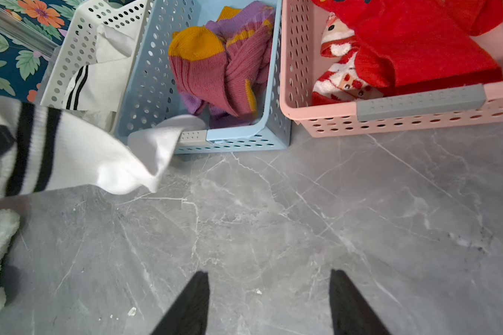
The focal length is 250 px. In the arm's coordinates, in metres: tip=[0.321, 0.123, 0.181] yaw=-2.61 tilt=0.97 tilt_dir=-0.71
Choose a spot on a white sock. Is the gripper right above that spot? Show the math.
White sock: at (78, 156)
Spot straight below the gripper: (340, 274)
Error right in the picture ≈ -0.188 m
Error up in the picture ≈ 0.086 m
Picture right, in the arm's axes = (cos(yaw), sin(yaw)) = (cos(-2.61), sin(-2.61)) = (-0.862, -0.507)
Picture up, in the arm's axes = (-sin(yaw), cos(yaw)) = (0.507, -0.862)
Move = error right × picture right + error up × picture up = -0.188 × (-0.862, -0.507) + 0.086 × (0.507, -0.862) = (0.206, 0.021) m
Target = tip + move = (0.321, 0.123) + (0.206, 0.021) = (0.527, 0.144) m
Length of the move = √(0.206² + 0.021²) = 0.207 m
Lined up (within 0.02 m)? 0.207 ≥ 0.02, so no
